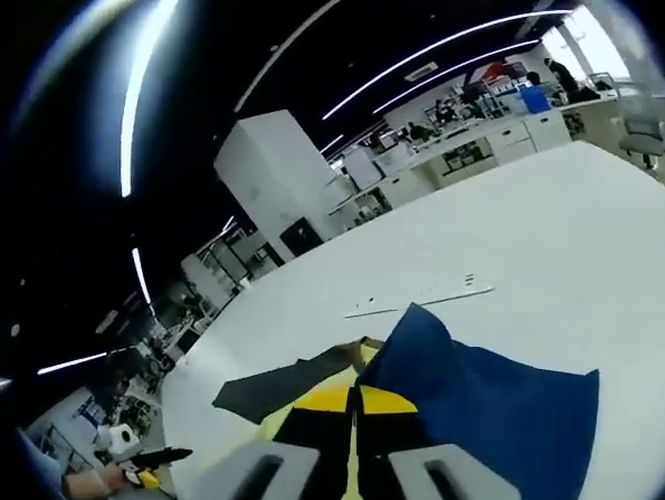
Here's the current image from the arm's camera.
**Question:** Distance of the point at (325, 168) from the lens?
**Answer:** 313.9 centimetres

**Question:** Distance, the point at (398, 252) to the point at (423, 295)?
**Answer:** 22.3 centimetres

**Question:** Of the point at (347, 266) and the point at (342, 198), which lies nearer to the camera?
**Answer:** The point at (347, 266)

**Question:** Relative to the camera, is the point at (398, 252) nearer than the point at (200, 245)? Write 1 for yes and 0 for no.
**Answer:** 1

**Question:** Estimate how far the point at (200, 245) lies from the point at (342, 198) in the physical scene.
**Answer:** 471.2 centimetres

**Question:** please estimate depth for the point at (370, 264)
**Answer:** 61.0 centimetres

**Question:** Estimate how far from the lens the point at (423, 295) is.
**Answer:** 35.7 centimetres

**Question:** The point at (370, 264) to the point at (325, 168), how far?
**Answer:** 279.5 centimetres

